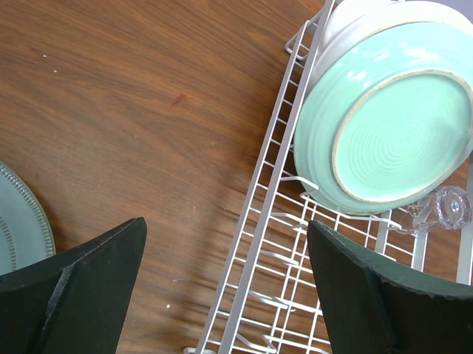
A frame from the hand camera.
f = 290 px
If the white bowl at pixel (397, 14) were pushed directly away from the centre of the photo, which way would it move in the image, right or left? Right
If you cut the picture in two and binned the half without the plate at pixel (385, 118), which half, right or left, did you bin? Left
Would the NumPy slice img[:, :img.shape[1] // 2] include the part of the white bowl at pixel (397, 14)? No
